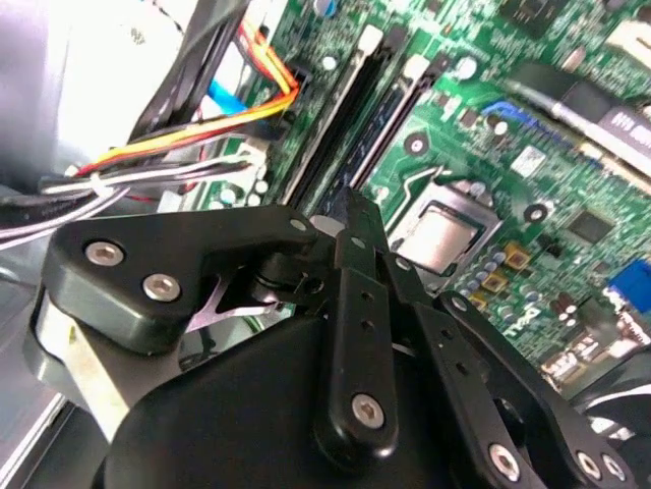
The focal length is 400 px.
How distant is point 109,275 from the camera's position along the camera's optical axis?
0.071m

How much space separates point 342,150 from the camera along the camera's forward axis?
0.194 metres

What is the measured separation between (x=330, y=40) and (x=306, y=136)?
42 mm

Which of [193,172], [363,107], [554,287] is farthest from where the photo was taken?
[554,287]

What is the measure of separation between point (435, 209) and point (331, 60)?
0.292 ft

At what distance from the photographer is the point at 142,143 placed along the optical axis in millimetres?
142

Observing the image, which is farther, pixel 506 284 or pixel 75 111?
pixel 506 284

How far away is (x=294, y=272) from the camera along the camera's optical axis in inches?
4.44

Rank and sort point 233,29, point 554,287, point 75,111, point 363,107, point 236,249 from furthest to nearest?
point 554,287 → point 75,111 → point 363,107 → point 233,29 → point 236,249

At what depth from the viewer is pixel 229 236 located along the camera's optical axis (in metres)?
0.098

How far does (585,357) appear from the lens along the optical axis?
25.1 cm

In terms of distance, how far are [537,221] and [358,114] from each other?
0.365 ft

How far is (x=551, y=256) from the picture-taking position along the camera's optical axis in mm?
220

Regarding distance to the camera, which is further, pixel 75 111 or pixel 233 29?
pixel 75 111

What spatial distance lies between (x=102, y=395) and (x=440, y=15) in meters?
0.174

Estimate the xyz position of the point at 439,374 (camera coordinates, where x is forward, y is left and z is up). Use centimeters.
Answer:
(8.2, -2.4, -2.7)

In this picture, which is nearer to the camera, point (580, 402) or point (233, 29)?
point (233, 29)

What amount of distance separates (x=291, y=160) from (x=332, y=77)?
42mm

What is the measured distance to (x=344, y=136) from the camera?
191 millimetres

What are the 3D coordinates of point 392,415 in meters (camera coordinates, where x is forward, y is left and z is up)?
(0.067, -0.011, -0.029)

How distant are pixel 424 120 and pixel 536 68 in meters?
0.059

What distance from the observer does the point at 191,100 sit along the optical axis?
142 mm

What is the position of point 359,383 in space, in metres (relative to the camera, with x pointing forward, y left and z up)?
(0.069, -0.006, -0.024)
